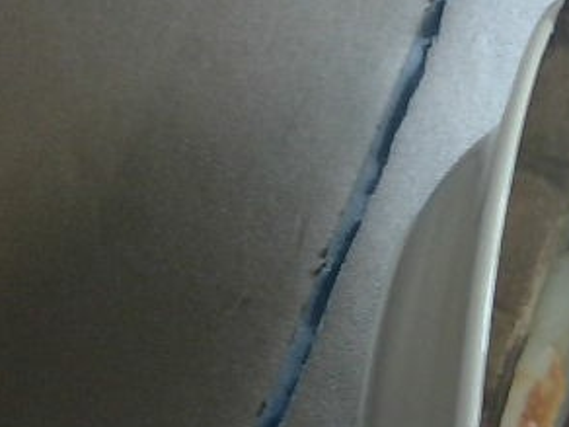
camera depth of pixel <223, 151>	21.4 cm
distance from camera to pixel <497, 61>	28.3 cm
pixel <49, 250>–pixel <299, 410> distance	9.8 cm
